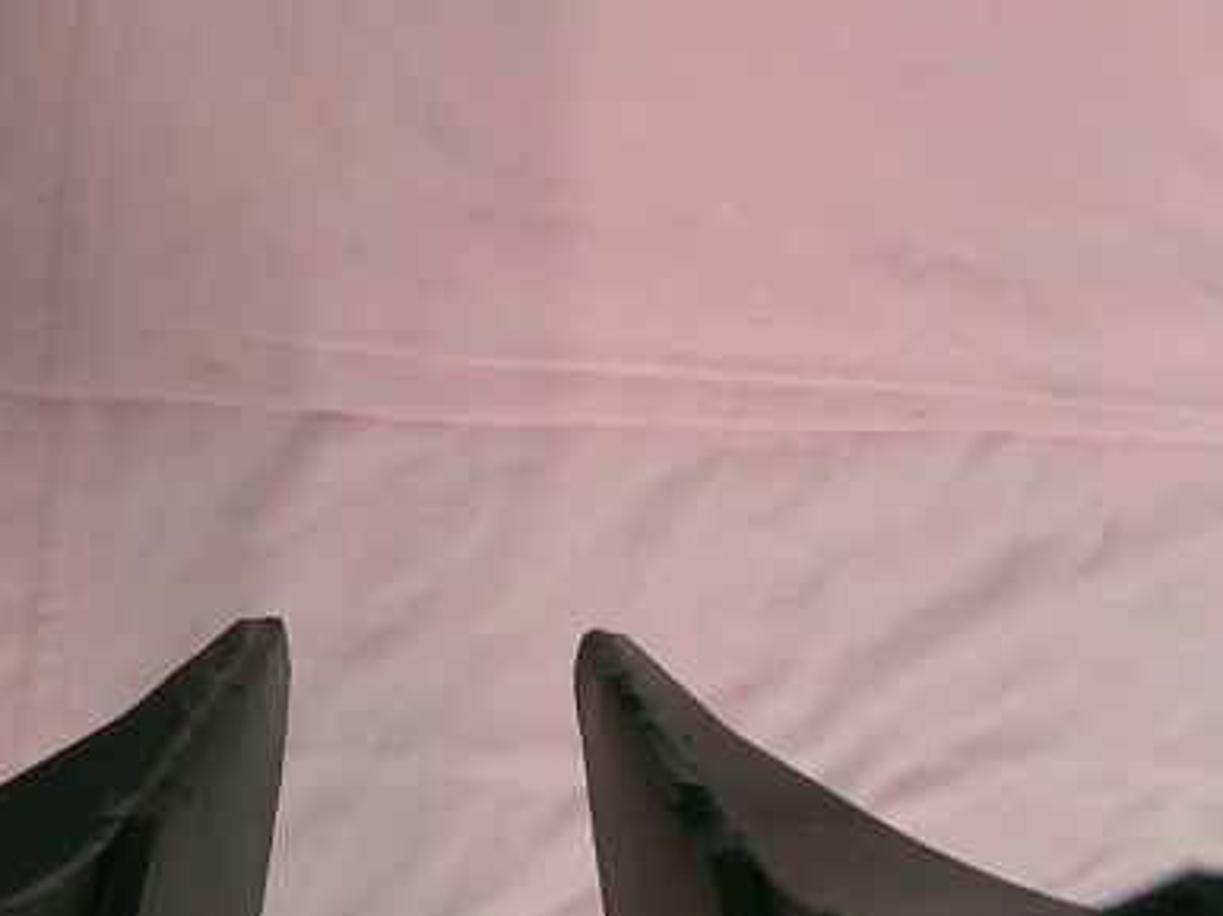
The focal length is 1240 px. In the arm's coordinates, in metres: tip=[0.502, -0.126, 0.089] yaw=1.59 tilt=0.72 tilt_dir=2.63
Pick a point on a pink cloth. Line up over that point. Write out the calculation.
Pink cloth: at (540, 182)
Where the gripper would land: (262, 500)
Error right in the image ≈ 0.051 m
Error up in the image ≈ 0.054 m
Image right, in the arm's axes = (cos(yaw), sin(yaw)) = (cos(1.59), sin(1.59)) = (-0.019, 1.000)
Image up, in the arm's axes = (-sin(yaw), cos(yaw)) = (-1.000, -0.019)
Move = error right * image right + error up * image up = 0.051 * (-0.019, 1.000) + 0.054 * (-1.000, -0.019) = (-0.055, 0.050) m
New position = tip + move = (0.502, -0.126) + (-0.055, 0.050) = (0.447, -0.076) m
Distance to move = sqrt((-0.055)^2 + 0.050^2) = 0.074 m
Lined up before the move (within 0.02 m)? 0.074 >= 0.02, so no
